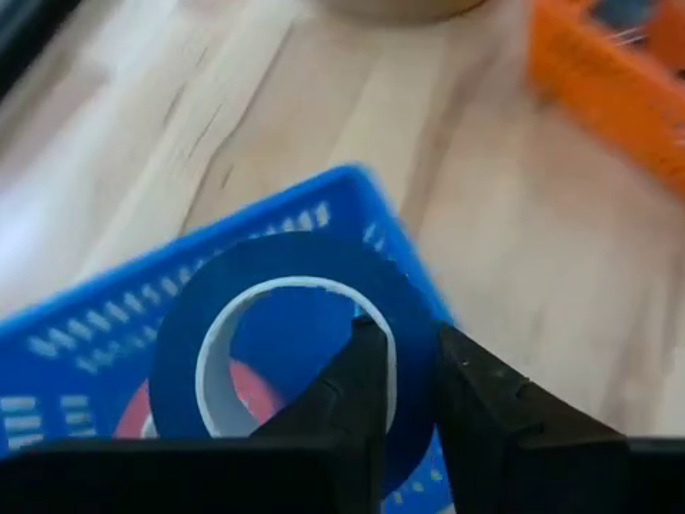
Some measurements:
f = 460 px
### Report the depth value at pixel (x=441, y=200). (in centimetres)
Depth: 27.4 cm.

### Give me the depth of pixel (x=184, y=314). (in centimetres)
Its depth is about 10.8 cm.

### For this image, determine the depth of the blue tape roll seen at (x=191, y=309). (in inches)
It's 4.3 in away.

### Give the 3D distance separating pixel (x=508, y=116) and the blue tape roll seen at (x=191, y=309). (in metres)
My estimate is 0.257 m.

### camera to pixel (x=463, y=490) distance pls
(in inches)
The camera is 3.1 in from pixel (x=463, y=490).

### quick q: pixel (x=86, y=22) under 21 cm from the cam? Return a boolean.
false

